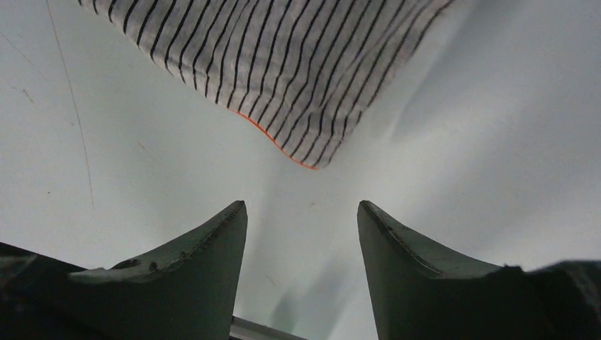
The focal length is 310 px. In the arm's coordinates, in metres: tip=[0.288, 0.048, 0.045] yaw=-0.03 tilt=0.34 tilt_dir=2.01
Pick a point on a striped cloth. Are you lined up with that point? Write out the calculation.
Striped cloth: at (293, 61)
Spot straight below the gripper: (311, 168)
Gap right in the image ≈ -0.008 m
Gap up in the image ≈ 0.063 m
Image right, in the arm's axes = (cos(yaw), sin(yaw)) = (cos(-0.03), sin(-0.03)) = (1.000, -0.030)
Image up, in the arm's axes = (-sin(yaw), cos(yaw)) = (0.030, 1.000)
Move = gap right × image right + gap up × image up = -0.008 × (1.000, -0.030) + 0.063 × (0.030, 1.000) = (-0.006, 0.063) m
New position = tip + move = (0.288, 0.048) + (-0.006, 0.063) = (0.282, 0.111) m
Distance to move = √((-0.006)² + 0.063²) = 0.063 m
Lined up (within 0.02 m)? 0.063 ≥ 0.02, so no
